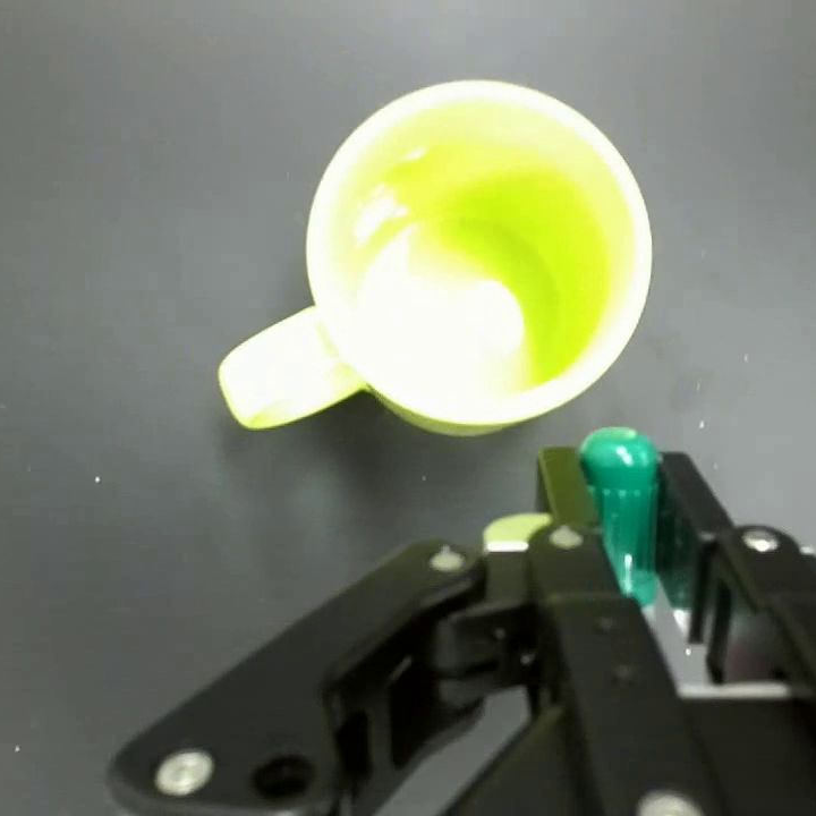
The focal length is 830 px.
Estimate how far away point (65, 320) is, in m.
0.295
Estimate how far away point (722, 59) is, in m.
0.315
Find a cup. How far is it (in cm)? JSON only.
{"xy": [478, 236], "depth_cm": 29.8}
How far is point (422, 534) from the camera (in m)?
0.298
